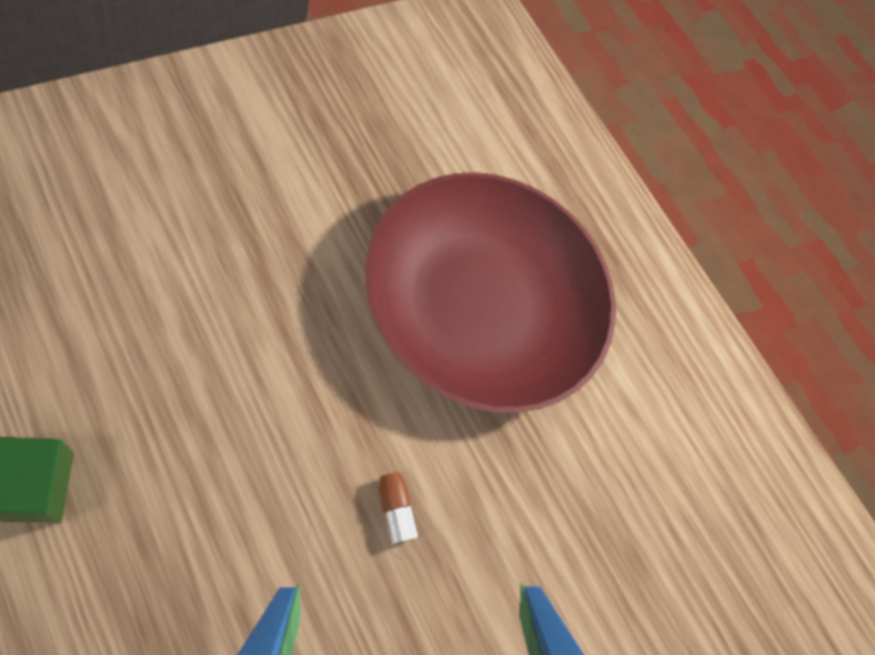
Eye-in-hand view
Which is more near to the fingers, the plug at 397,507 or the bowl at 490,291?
Go with the plug.
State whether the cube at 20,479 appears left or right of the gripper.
Left for the cube at 20,479.
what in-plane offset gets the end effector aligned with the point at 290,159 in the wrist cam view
The offset is 0.071 metres to the left and 0.088 metres up.
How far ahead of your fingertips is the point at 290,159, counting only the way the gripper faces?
About 0.311 metres, forward only.
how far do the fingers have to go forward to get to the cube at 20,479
0.152 metres or so.
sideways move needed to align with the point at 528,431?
About 0.066 metres to the right, I think.
